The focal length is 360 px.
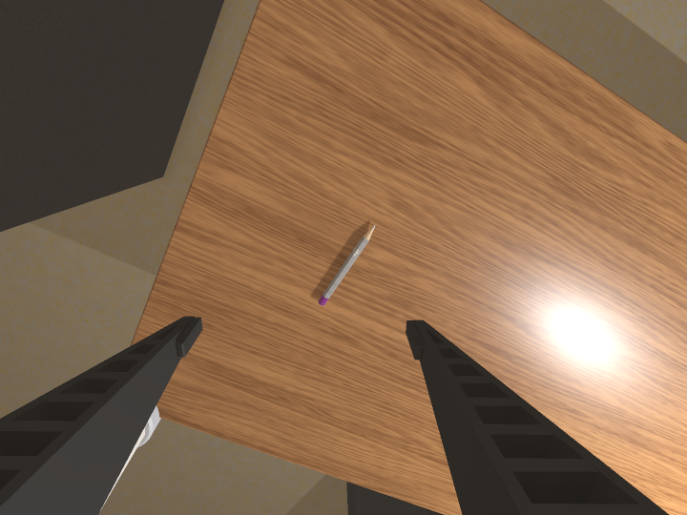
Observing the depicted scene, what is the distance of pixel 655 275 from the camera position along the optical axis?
407 mm

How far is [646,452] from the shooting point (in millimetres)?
508

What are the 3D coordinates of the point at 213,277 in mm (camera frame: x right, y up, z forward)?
(-142, -21, 391)

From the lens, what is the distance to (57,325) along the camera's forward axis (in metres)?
1.424

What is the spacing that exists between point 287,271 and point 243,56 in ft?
0.683

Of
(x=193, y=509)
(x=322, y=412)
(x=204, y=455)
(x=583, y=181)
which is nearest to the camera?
(x=583, y=181)

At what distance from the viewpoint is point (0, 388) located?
152.2cm

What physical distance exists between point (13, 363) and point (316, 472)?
1.404 meters

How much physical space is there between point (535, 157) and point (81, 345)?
5.696ft

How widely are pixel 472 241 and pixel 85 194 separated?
33.97 inches

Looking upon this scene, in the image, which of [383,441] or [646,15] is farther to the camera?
[646,15]

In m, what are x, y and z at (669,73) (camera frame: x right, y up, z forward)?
(1.062, 0.599, 1.167)

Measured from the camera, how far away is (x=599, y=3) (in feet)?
3.577

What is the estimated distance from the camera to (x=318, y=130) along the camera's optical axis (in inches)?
13.39

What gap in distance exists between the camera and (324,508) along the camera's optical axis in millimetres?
1855

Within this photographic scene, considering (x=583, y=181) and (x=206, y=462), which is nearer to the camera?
(x=583, y=181)

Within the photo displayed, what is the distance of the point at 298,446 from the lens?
0.483m
